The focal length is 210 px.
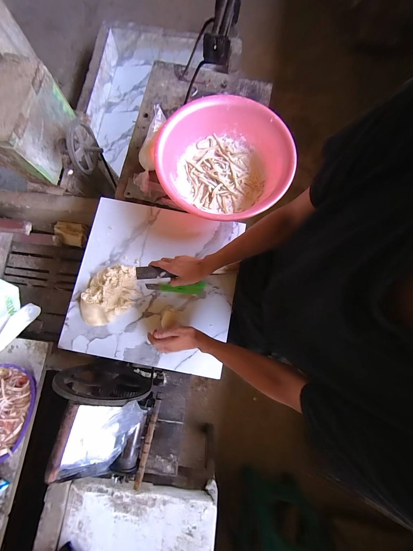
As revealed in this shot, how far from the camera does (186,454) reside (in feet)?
4.17

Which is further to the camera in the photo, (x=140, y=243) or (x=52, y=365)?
(x=52, y=365)

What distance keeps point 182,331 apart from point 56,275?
870 mm

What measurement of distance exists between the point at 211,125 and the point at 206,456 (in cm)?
163.5

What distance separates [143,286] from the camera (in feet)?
2.18

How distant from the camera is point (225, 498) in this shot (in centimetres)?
125.7

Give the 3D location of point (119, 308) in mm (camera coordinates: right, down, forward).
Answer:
(-260, 99, 627)

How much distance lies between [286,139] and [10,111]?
2.998ft

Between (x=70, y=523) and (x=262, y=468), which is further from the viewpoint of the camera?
(x=262, y=468)

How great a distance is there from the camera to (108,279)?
2.094ft

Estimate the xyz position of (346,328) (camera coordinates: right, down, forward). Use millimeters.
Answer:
(154, 58, 232)

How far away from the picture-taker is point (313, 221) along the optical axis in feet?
1.07

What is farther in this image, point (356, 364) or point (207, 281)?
point (207, 281)

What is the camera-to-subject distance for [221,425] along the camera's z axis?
138.2 centimetres

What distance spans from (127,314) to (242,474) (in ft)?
4.19

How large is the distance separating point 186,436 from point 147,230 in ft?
4.39

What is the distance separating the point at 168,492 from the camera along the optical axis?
2.582ft

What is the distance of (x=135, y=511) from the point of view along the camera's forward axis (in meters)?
0.77

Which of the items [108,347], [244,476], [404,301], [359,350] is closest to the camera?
[404,301]

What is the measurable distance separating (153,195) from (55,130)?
1.781ft

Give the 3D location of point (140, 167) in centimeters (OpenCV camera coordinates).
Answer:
(-24.2, -39.6, 77.5)

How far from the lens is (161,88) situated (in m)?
0.82

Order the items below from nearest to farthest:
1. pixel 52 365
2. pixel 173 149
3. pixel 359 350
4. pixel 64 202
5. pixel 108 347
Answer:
pixel 359 350, pixel 108 347, pixel 173 149, pixel 52 365, pixel 64 202
